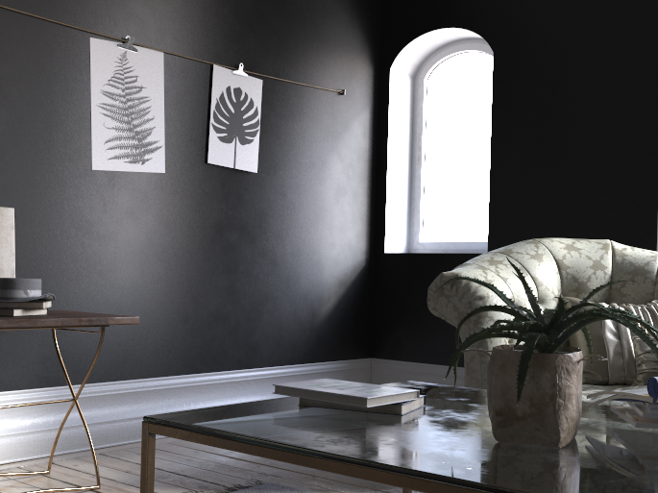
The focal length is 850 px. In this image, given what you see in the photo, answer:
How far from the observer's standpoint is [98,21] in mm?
4341

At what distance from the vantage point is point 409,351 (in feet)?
19.3

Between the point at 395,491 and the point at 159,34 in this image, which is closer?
the point at 395,491

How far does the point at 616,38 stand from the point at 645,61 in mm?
238

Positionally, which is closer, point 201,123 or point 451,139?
point 201,123

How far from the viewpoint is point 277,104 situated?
5.34 m

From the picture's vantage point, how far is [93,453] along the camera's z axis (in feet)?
11.5

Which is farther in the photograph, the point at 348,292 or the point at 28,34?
the point at 348,292

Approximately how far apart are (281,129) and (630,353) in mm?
2593

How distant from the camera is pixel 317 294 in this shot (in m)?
5.64

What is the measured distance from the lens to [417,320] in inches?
231

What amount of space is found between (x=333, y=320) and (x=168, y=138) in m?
1.79

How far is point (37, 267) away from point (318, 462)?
2.82 m

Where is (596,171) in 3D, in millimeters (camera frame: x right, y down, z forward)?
(1595, -446, 5092)

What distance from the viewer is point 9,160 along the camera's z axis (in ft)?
13.0

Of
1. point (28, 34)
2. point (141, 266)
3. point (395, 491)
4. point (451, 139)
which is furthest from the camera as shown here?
point (451, 139)

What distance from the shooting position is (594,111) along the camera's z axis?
5121mm

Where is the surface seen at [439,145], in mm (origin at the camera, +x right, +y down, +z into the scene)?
(803, -732, 6215)

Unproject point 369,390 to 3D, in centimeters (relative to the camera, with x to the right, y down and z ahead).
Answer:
(10, 36, 211)

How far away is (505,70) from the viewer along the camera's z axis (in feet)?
18.1

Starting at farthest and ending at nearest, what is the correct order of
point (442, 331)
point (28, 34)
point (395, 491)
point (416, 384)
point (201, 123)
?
1. point (442, 331)
2. point (201, 123)
3. point (28, 34)
4. point (395, 491)
5. point (416, 384)

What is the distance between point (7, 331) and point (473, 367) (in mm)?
2136

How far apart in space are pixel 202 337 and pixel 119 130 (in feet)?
4.11
